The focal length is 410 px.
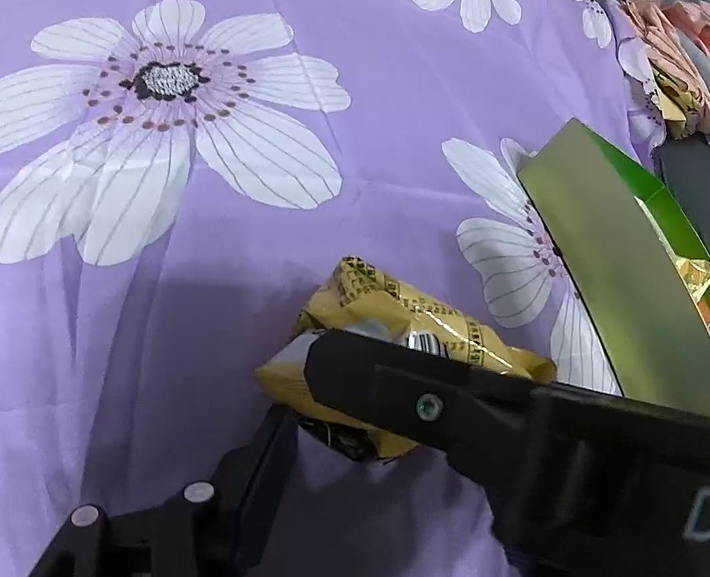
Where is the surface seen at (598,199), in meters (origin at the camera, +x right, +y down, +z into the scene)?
(0.164, -0.064, 0.238)

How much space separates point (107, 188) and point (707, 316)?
396 mm

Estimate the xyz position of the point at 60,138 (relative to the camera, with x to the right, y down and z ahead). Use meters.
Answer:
(-0.137, -0.070, 0.143)

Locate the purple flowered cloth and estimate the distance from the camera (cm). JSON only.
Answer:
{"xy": [189, 209], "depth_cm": 15.6}

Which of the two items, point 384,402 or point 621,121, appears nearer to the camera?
point 384,402

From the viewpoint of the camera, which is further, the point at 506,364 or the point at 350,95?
the point at 350,95

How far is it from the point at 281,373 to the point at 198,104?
0.539 feet

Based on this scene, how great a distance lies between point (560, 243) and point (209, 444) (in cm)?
26.0

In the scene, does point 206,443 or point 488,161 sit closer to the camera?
point 206,443

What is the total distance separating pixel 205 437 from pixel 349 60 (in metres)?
0.293

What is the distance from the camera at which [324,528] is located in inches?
4.33

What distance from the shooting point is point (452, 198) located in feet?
0.789

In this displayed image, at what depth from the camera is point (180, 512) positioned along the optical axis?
66mm

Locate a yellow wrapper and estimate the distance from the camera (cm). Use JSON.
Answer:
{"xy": [385, 310], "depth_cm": 10.5}

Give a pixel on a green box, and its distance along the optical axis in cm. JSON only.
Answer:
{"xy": [642, 268], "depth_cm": 20.7}

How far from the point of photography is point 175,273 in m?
0.138

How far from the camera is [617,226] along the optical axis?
22.4 centimetres

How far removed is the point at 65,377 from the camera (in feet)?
0.330

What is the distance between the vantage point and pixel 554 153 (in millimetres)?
272

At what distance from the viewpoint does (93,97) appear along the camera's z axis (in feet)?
0.534
